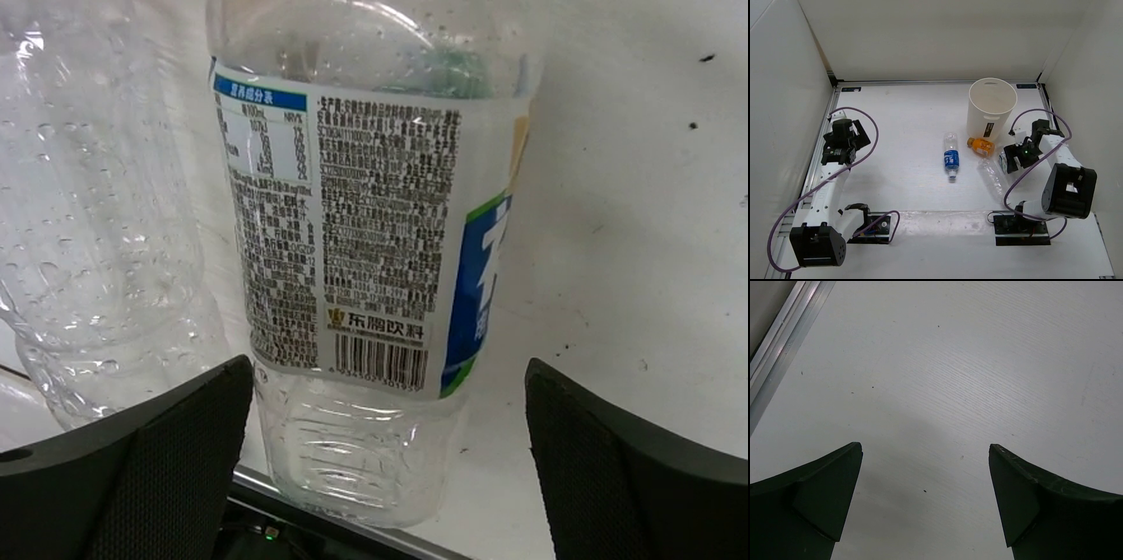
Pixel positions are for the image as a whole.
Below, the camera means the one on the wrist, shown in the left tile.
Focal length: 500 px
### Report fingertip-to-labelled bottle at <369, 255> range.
5.5 centimetres

